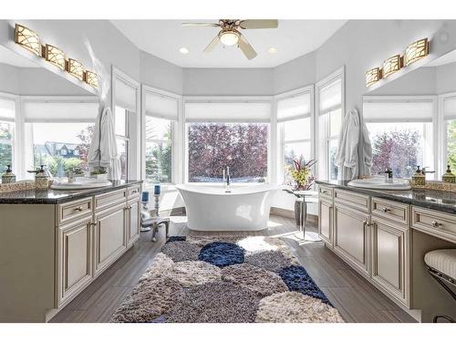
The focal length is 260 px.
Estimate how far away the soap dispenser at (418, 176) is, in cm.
231.8
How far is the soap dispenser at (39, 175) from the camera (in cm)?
226.4
